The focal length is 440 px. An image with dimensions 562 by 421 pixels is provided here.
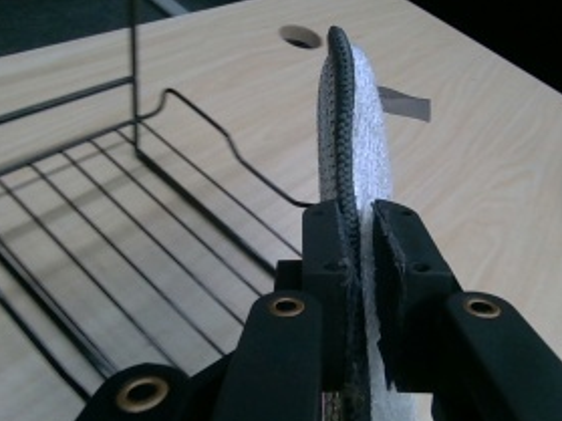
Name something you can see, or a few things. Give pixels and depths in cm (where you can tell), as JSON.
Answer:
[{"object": "white insole", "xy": [361, 117], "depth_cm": 13.2}, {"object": "black wire rack", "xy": [95, 216]}]

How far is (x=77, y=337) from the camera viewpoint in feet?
0.744

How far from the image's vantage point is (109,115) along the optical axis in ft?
1.102

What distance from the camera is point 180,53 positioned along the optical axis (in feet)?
1.344

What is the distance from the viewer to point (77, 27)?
168.6cm

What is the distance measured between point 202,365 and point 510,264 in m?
0.244

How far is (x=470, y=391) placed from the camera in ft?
0.195

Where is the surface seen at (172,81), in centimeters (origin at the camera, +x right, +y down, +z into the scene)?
(-9.1, -11.0, 37.9)

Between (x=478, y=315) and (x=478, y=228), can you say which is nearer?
(x=478, y=315)

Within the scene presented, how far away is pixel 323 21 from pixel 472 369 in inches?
20.77

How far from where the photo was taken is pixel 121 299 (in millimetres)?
246

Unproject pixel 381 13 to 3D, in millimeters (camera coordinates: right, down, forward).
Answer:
(136, -266, 577)

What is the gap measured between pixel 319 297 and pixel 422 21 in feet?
2.016

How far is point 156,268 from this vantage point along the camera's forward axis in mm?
262

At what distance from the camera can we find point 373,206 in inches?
4.35

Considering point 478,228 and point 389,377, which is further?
point 478,228

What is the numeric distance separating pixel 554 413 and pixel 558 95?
62.6 cm

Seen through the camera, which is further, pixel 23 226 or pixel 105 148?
pixel 105 148
